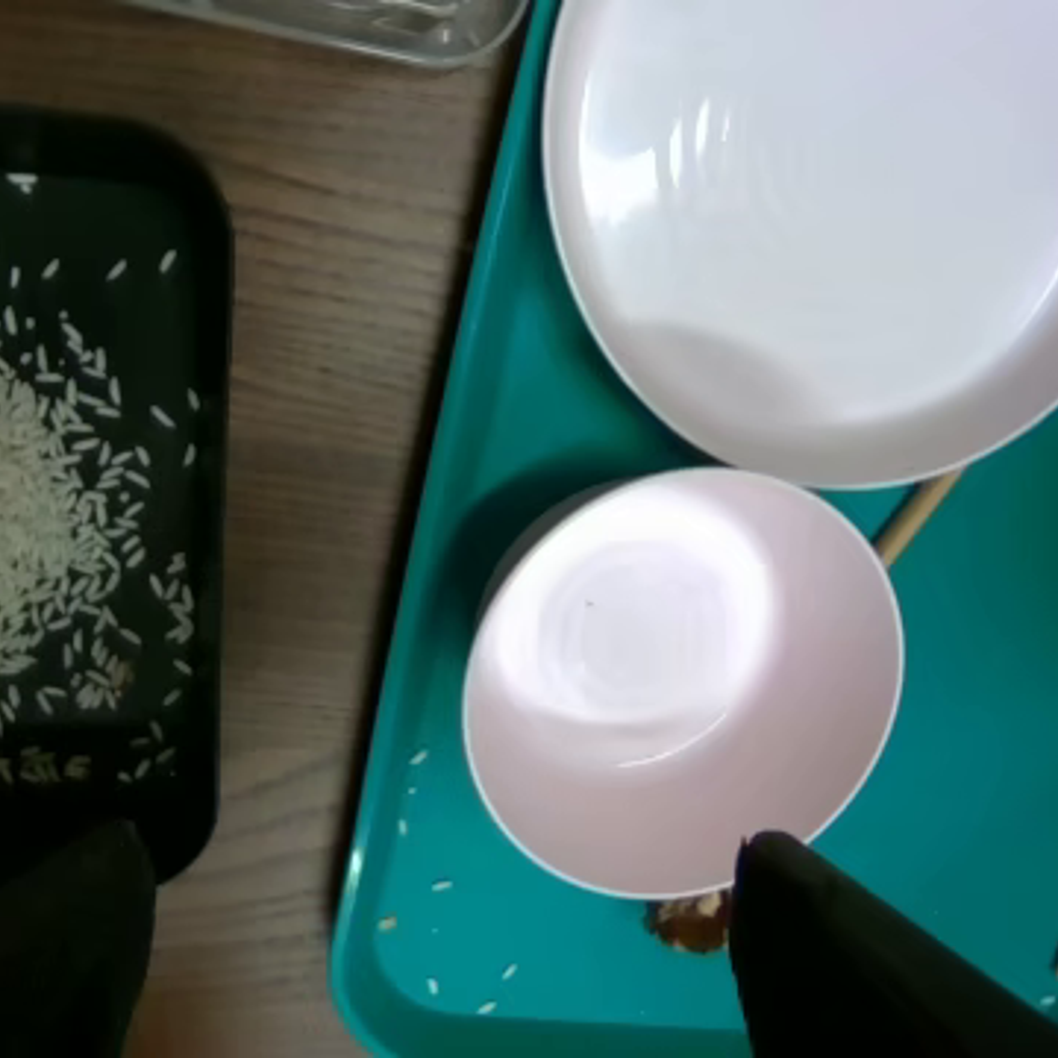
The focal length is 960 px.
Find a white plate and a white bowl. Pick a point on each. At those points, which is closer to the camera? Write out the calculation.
White plate: at (871, 180), depth ~ 26.5 cm
White bowl: at (683, 686), depth ~ 29.5 cm
Depths: 26.5 < 29.5
Answer: white plate
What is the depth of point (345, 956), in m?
0.290
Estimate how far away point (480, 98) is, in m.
0.246
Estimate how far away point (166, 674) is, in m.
0.268
